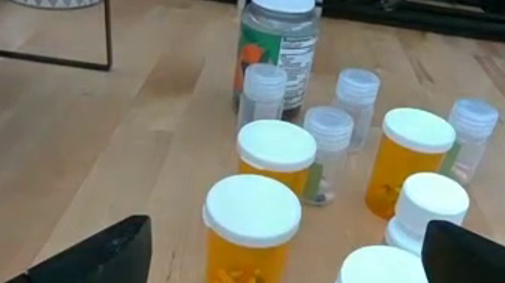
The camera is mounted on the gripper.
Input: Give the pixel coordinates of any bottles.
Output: (253, 247)
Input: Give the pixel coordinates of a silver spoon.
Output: No silver spoon in this image
